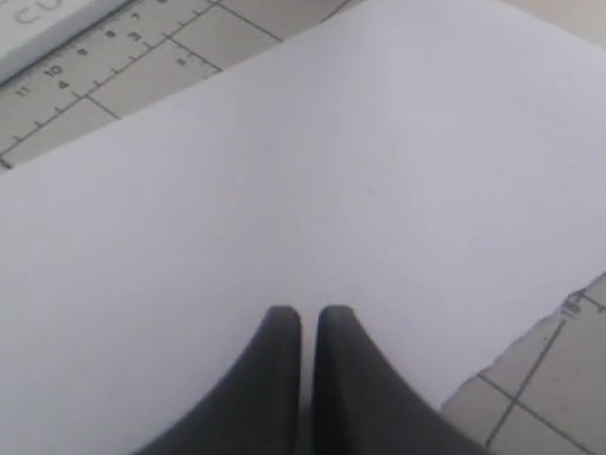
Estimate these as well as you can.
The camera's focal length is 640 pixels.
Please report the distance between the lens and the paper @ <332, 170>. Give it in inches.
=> The z-distance from the camera to the paper @ <332, 170> is 6 inches.
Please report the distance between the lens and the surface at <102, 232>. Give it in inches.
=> The z-distance from the camera to the surface at <102, 232> is 6 inches.
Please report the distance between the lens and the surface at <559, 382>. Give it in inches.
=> The z-distance from the camera to the surface at <559, 382> is 5 inches.
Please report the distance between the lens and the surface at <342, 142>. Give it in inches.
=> The z-distance from the camera to the surface at <342, 142> is 7 inches.
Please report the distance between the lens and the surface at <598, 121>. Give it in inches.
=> The z-distance from the camera to the surface at <598, 121> is 7 inches.
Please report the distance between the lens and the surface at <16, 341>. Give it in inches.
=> The z-distance from the camera to the surface at <16, 341> is 5 inches.
